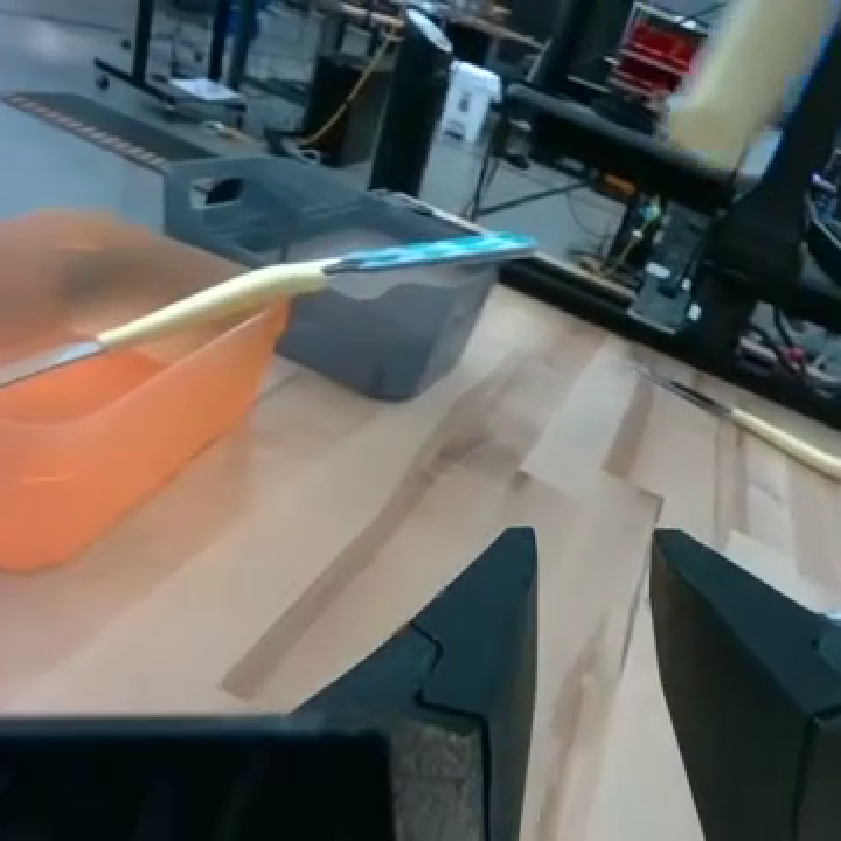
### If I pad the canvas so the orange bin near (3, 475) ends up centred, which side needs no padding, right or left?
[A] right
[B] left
[A]

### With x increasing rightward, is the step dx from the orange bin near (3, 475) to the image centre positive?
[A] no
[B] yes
[B]

